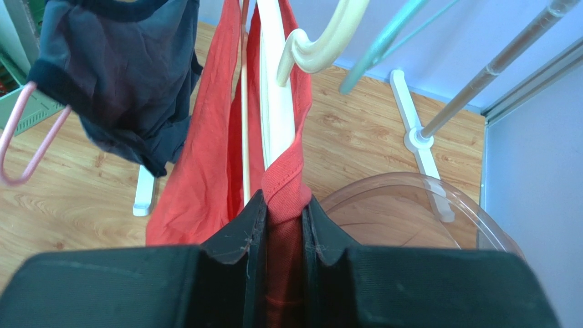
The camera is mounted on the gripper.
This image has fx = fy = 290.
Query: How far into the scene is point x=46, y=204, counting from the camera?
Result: 542 mm.
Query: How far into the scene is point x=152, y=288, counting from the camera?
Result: 32 mm.
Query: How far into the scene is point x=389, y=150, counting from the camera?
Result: 657 mm.
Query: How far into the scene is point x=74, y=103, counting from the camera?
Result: 218 mm.
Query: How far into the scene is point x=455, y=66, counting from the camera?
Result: 657 mm.
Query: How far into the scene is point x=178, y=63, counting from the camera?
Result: 374 mm.
